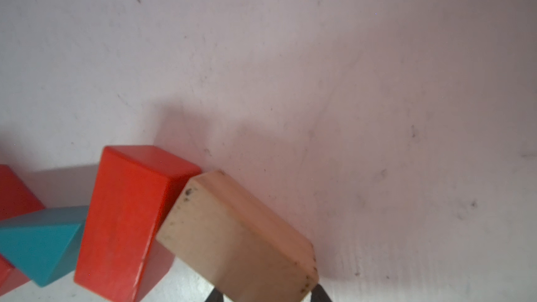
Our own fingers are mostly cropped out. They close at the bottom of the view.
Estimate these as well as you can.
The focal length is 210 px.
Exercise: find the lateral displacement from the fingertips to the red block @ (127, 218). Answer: left 5.7 cm
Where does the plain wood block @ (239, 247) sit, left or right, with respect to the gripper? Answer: left
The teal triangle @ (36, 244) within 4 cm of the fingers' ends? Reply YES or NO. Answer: NO
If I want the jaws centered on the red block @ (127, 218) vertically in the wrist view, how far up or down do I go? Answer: up 3.8 cm
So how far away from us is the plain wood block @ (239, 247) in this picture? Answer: ~7.7 cm
